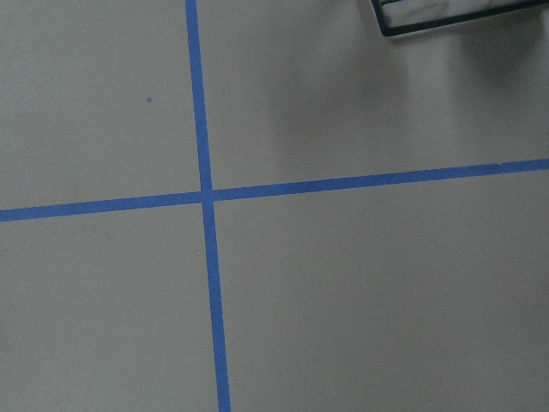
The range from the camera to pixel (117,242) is 35 centimetres.
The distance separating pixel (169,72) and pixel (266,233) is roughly 17 centimetres.
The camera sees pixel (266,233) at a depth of 36 centimetres.
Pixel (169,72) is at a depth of 36 centimetres.
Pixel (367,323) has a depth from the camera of 35 centimetres.
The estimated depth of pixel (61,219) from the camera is 35 centimetres.
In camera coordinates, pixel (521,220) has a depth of 37 centimetres.
